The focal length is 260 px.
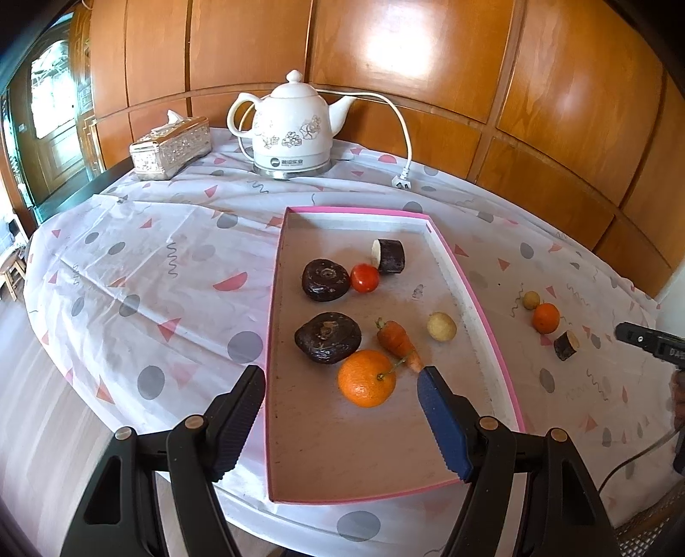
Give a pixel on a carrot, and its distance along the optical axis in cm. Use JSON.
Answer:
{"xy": [396, 339], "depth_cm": 21.0}

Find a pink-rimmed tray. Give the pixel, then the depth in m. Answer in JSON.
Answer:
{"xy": [488, 339], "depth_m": 0.208}

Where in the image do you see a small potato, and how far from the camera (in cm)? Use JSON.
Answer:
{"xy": [441, 327], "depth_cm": 21.9}

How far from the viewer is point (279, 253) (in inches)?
10.03

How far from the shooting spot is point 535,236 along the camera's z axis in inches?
14.48

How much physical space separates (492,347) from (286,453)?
189 mm

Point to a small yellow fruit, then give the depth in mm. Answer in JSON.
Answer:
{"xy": [531, 299], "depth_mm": 282}

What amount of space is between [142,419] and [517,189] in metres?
0.696

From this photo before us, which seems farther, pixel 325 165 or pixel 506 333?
pixel 325 165

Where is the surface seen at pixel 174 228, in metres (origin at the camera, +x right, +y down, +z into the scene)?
(-0.236, -0.100, 0.311)

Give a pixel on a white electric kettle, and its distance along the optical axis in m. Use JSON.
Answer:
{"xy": [291, 129], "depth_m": 0.358}

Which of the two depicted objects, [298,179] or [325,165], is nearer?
[298,179]

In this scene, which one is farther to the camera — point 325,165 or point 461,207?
point 325,165

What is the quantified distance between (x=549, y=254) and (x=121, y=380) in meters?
0.637

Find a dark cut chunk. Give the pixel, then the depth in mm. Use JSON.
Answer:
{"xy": [390, 256], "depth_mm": 258}

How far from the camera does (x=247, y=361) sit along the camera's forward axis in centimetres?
20.2

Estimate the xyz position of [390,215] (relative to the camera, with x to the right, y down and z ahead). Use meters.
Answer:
(0.064, -0.106, 0.323)

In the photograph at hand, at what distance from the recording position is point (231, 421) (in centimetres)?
7.5

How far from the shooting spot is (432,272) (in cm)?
29.3

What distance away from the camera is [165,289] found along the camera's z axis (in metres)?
0.240

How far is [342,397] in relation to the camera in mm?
190

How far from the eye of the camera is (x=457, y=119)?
39.2cm

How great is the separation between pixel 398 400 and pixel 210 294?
0.201 meters
